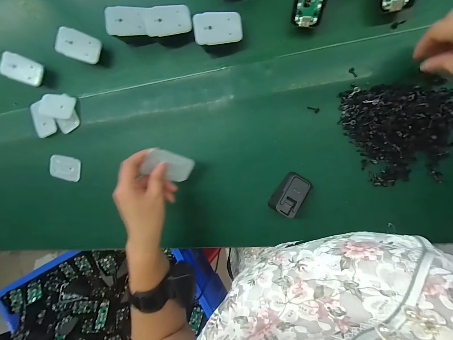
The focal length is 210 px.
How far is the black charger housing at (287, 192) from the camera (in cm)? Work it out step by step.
Opposite edges: (300, 175), (278, 212)
Real size ≈ 6.6 cm
Size in pixels = √((300 - 278)² + (212 - 175)²) = 43 px
Depth = focal length × real size / size in pixels = 210 × 6.6 / 43 = 32.2 cm
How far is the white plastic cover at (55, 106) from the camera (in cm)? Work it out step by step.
Opposite edges: (38, 106), (75, 106)
Real size ≈ 6.8 cm
Size in pixels = 75 - 38 = 37 px
Depth = focal length × real size / size in pixels = 210 × 6.8 / 37 = 38.6 cm
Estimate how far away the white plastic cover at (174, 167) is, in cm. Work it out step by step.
Opposite edges: (144, 159), (192, 171)
Real size ≈ 7.3 cm
Size in pixels = √((192 - 144)² + (171 - 159)²) = 49 px
Depth = focal length × real size / size in pixels = 210 × 7.3 / 49 = 31.3 cm
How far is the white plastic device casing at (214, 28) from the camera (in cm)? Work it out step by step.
Opposite edges: (193, 28), (242, 28)
Real size ≈ 7.2 cm
Size in pixels = 242 - 193 = 49 px
Depth = focal length × real size / size in pixels = 210 × 7.2 / 49 = 30.9 cm
